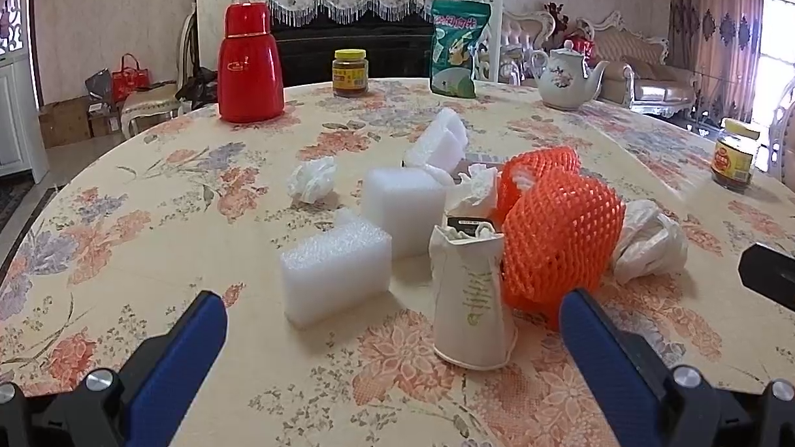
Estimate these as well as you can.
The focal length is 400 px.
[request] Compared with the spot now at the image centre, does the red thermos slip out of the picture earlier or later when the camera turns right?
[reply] earlier
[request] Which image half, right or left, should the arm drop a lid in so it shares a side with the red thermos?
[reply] left
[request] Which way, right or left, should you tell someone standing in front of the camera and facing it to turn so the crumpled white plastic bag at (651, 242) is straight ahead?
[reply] left
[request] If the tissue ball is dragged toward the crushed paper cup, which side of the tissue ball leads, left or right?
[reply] right
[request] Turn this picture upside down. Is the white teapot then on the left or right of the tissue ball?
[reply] left
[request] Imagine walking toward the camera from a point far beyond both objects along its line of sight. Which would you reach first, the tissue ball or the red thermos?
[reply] the red thermos
